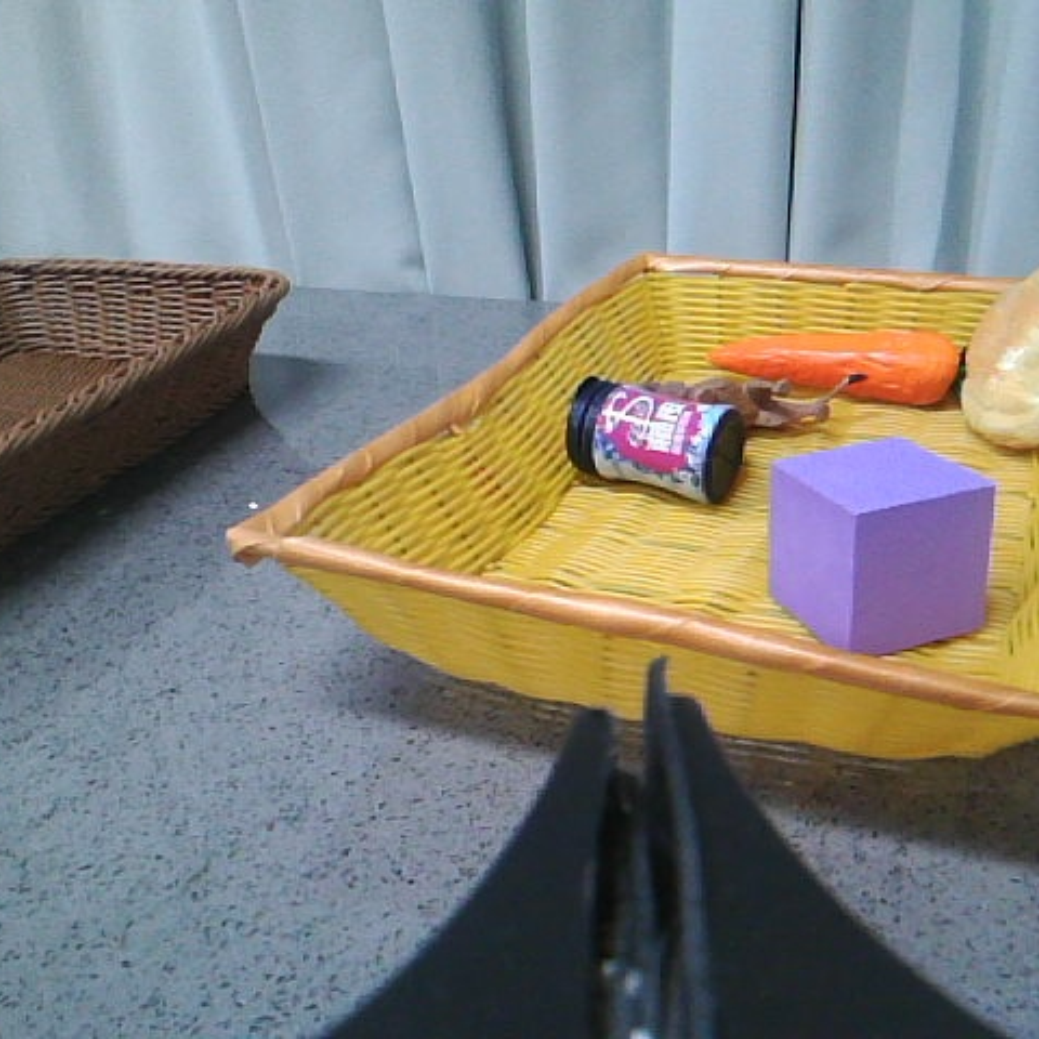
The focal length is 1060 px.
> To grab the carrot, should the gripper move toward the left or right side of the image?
right
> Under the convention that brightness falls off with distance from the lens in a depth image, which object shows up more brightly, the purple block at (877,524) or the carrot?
the purple block
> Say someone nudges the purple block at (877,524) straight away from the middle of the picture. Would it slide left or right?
right
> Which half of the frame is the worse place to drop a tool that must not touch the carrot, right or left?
right
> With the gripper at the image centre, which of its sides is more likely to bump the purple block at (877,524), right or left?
right
